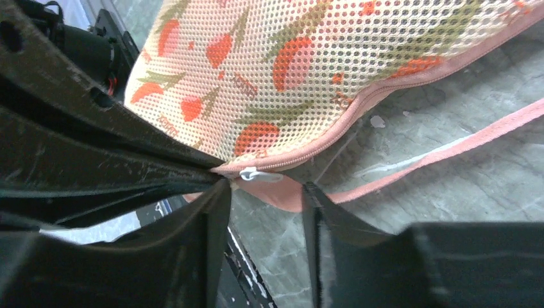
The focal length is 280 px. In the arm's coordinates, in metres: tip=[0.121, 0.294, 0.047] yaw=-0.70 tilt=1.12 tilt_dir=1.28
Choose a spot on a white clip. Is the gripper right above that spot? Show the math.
White clip: pixel (250, 174)
Spot straight below the gripper: (266, 187)
Gap right in the image ≈ -0.002 m
Gap up in the image ≈ 0.007 m
Image right, in the arm's axes = (cos(yaw), sin(yaw)) = (cos(-0.70), sin(-0.70)) = (0.765, -0.644)
Image up, in the arm's axes = (-sin(yaw), cos(yaw)) = (0.644, 0.765)
Move = gap right × image right + gap up × image up = -0.002 × (0.765, -0.644) + 0.007 × (0.644, 0.765) = (0.003, 0.007) m
Goal = tip + move = (0.121, 0.294) + (0.003, 0.007) = (0.124, 0.301) m
Length of the move = √(0.003² + 0.007²) = 0.008 m
Lined up (within 0.02 m)? 0.008 < 0.02, so yes
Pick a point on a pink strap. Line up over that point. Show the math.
Pink strap: pixel (280, 194)
Spot straight below the gripper: (266, 187)
Gap right in the image ≈ -0.007 m (measured in the arm's xy plane; from this camera angle, the point appears right of the landing spot)
Gap up in the image ≈ -0.004 m
Image right, in the arm's axes = (cos(yaw), sin(yaw)) = (cos(-0.70), sin(-0.70)) = (0.765, -0.644)
Image up, in the arm's axes = (-sin(yaw), cos(yaw)) = (0.644, 0.765)
Move = gap right × image right + gap up × image up = -0.007 × (0.765, -0.644) + (-0.004) × (0.644, 0.765) = (-0.008, 0.001) m
Goal = tip + move = (0.121, 0.294) + (-0.008, 0.001) = (0.113, 0.295) m
Length of the move = √((-0.008)² + 0.001²) = 0.008 m
Lined up to begin with (within 0.02 m)? 0.008 < 0.02, so yes
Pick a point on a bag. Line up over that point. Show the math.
Bag: pixel (259, 75)
Spot straight below the gripper: (266, 187)
Gap right in the image ≈ -0.003 m
Gap up in the image ≈ 0.062 m
Image right, in the arm's axes = (cos(yaw), sin(yaw)) = (cos(-0.70), sin(-0.70)) = (0.765, -0.644)
Image up, in the arm's axes = (-sin(yaw), cos(yaw)) = (0.644, 0.765)
Move = gap right × image right + gap up × image up = -0.003 × (0.765, -0.644) + 0.062 × (0.644, 0.765) = (0.038, 0.049) m
Goal = tip + move = (0.121, 0.294) + (0.038, 0.049) = (0.159, 0.343) m
Length of the move = √(0.038² + 0.049²) = 0.062 m
Lined up to begin with (within 0.02 m)? 0.062 ≥ 0.02, so no
